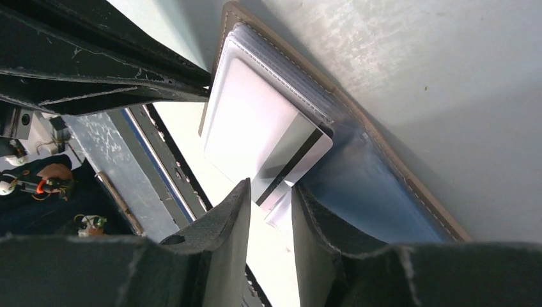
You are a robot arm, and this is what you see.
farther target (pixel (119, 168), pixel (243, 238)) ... pixel (119, 168)
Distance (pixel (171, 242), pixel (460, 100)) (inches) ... 3.6
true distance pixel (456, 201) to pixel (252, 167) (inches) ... 3.8
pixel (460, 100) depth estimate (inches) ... 3.2
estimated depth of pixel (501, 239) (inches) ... 3.7
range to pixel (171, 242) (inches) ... 2.8
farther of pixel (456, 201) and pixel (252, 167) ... pixel (252, 167)
